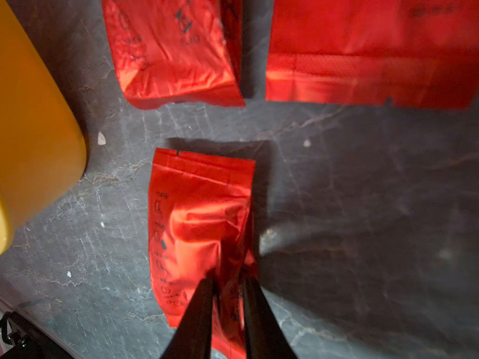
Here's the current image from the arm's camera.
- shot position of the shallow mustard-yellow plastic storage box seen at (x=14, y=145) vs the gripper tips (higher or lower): higher
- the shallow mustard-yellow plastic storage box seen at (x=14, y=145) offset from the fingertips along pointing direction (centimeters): 2.7
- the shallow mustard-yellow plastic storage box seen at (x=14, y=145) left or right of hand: left
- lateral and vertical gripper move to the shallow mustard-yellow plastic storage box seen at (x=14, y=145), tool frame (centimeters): 10.0 to the left, then 5.8 up
